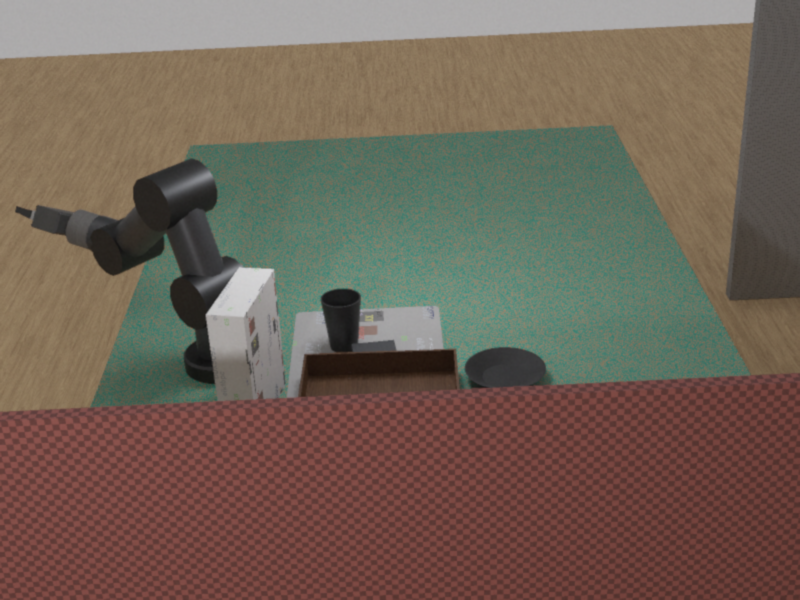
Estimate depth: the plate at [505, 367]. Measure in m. 2.07m
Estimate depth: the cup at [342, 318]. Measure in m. 2.11m
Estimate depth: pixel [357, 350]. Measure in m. 2.10m
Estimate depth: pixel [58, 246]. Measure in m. 4.09m
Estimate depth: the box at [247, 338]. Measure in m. 1.84m
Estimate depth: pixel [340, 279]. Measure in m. 2.42m
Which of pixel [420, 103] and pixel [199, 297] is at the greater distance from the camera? Pixel [420, 103]
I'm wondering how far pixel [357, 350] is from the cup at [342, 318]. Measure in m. 0.06m
